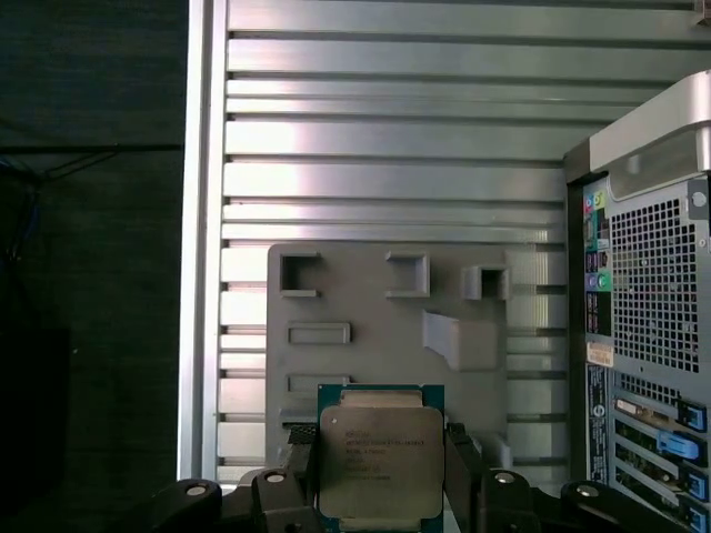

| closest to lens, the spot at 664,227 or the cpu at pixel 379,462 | the cpu at pixel 379,462 |
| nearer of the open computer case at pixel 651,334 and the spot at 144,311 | the open computer case at pixel 651,334 |
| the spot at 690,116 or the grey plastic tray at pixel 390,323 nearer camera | the spot at 690,116 |
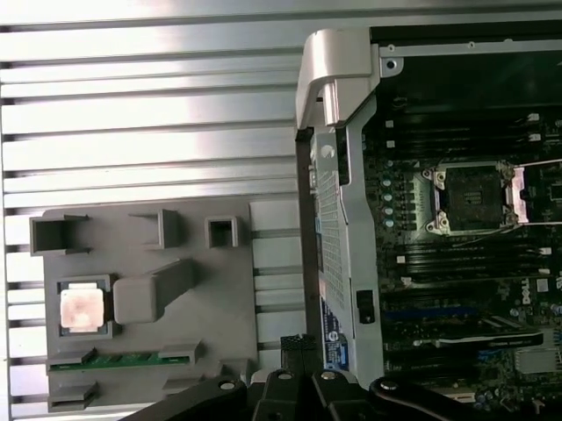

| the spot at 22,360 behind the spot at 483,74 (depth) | 4 in |
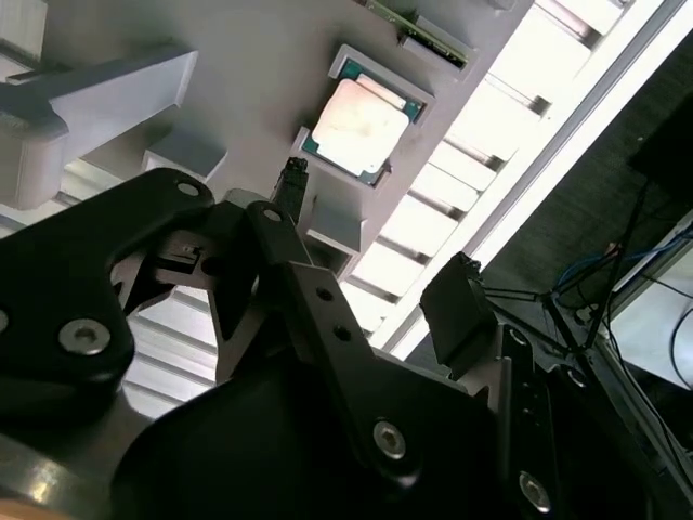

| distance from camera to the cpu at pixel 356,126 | 9 in |
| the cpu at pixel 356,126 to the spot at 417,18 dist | 2 in |
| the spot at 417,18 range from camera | 8 in |
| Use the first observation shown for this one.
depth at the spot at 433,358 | 16 in |
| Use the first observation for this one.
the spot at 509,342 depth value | 16 in |
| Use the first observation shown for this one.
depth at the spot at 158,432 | 47 in |
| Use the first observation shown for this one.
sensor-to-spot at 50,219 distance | 49 in |
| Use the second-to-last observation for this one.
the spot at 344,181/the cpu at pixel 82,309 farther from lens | the cpu at pixel 82,309 |
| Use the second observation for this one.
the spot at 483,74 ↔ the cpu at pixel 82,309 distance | 16 in |
